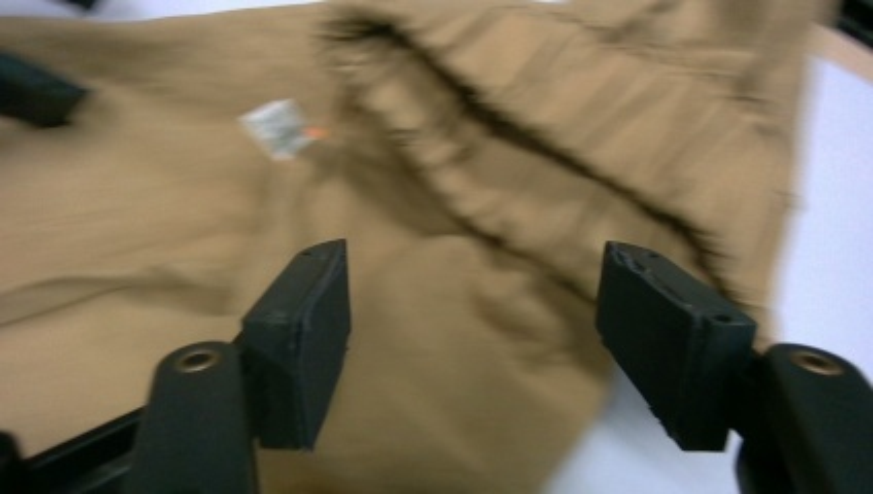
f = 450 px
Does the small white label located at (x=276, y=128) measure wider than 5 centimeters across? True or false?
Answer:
false
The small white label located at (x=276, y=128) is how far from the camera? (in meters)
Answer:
0.178 meters
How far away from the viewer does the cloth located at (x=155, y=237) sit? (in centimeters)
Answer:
14.7 centimeters
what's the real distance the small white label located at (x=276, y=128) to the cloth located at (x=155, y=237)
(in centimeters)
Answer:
6.1 centimeters
